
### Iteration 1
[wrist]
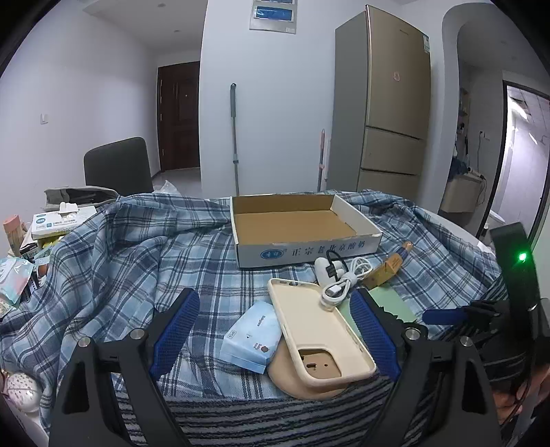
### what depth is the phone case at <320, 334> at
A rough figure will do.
Roughly 7 inches.

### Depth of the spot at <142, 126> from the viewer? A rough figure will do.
Estimated at 103 inches.

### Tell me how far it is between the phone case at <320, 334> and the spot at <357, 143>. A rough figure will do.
I'd say 47 inches.

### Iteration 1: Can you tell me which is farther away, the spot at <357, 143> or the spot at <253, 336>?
The spot at <357, 143> is the more distant one.


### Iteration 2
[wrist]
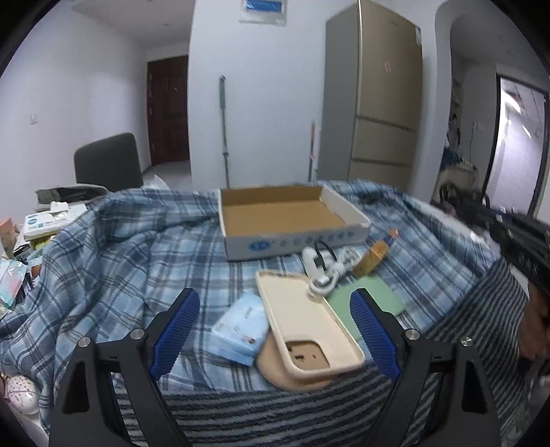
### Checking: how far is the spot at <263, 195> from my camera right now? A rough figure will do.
About 18 inches from the camera.

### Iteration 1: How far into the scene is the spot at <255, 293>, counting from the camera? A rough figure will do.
Roughly 10 inches.

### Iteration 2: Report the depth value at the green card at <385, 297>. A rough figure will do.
About 9 inches from the camera.

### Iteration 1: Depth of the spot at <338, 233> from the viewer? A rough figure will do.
Its depth is about 16 inches.

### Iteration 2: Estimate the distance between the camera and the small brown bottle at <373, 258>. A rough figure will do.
It's roughly 10 inches from the lens.

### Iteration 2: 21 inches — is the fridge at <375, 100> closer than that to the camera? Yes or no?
no

